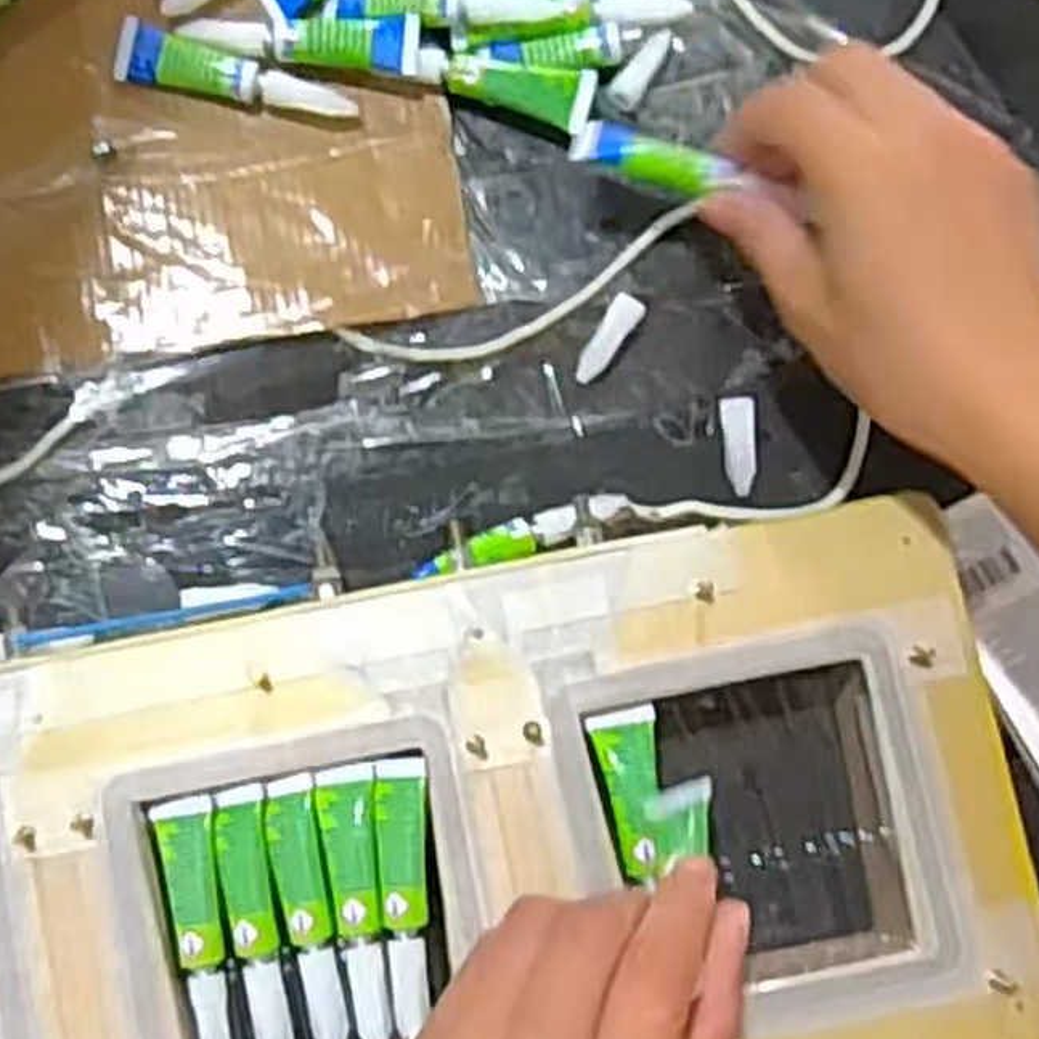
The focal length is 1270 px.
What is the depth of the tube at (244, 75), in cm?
43.2
